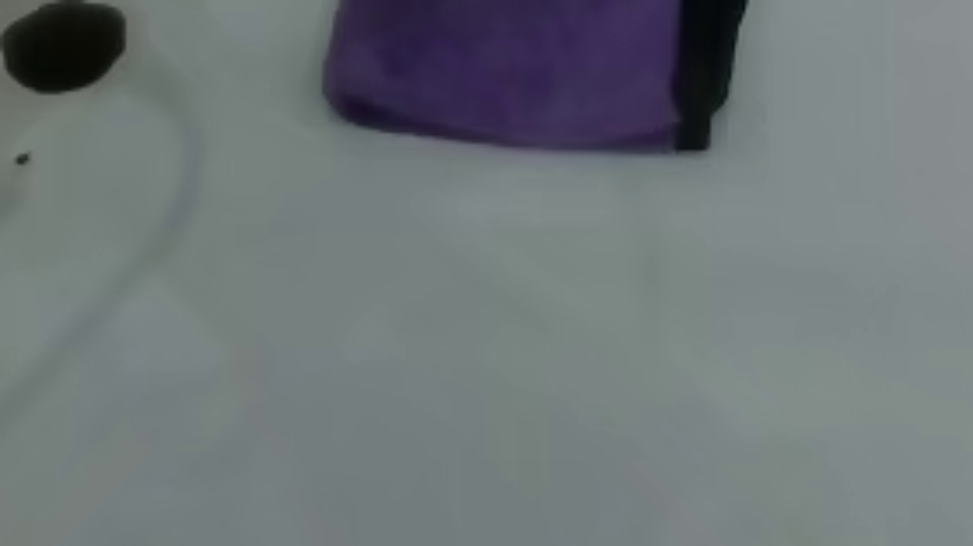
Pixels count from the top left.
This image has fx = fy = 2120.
Query: If I flick the stain at (68, 50) sideways toward whichever left-or-right border of the image is farthest, does it go left or right?
Result: right
Query: Which way should the camera turn, right or left, for the stain at (68, 50) to still be visible after whatever is at the centre of the current view has left the frame?
Result: left
